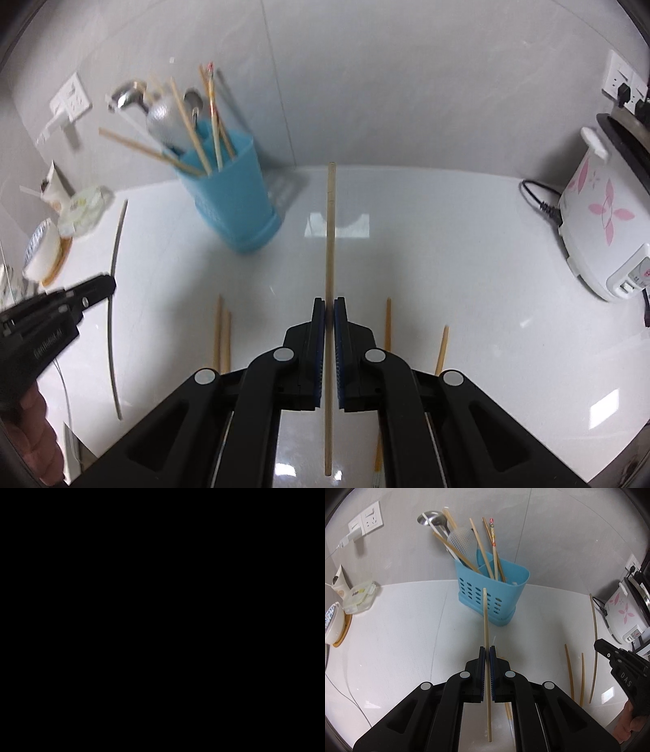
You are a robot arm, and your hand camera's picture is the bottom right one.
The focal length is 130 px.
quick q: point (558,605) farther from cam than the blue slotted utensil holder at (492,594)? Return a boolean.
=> True
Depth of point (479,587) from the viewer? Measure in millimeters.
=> 248 mm.
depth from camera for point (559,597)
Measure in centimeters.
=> 39.5 cm.
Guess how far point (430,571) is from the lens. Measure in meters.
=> 0.355 m.
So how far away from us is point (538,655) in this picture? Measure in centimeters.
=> 27.6 cm.
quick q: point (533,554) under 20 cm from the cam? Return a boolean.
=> False
